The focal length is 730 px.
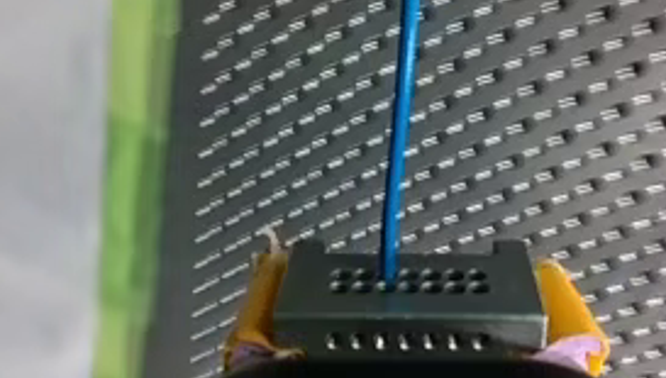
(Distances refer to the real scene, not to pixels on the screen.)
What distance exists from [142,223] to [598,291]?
11.08 inches

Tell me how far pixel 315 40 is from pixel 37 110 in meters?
0.208

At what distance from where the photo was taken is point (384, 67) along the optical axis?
363 mm

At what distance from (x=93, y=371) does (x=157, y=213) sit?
0.173m

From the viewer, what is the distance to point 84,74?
447 millimetres

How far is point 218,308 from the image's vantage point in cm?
48.9

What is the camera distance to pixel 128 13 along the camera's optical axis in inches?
16.22

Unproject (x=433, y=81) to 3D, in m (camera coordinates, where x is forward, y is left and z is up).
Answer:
(0.358, -0.049, 0.053)

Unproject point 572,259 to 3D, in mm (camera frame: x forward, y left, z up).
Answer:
(369, -123, -36)

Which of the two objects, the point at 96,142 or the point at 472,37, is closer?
the point at 472,37

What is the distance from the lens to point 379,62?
0.363 meters

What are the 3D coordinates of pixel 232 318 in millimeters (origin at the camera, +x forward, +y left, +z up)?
(488, 65, -84)

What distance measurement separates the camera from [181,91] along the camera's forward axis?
1.380ft

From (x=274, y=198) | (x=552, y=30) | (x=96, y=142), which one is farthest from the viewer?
(x=96, y=142)

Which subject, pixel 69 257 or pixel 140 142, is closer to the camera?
pixel 140 142

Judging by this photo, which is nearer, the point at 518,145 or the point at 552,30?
the point at 552,30

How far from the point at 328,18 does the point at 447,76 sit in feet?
0.217

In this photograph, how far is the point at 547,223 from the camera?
36.5 cm

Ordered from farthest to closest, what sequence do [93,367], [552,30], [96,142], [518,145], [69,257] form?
[93,367] → [69,257] → [96,142] → [518,145] → [552,30]

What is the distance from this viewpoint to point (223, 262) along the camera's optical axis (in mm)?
468

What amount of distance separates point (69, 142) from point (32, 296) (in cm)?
15.0

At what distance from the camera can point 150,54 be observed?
0.418m

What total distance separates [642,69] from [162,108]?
26.2 centimetres
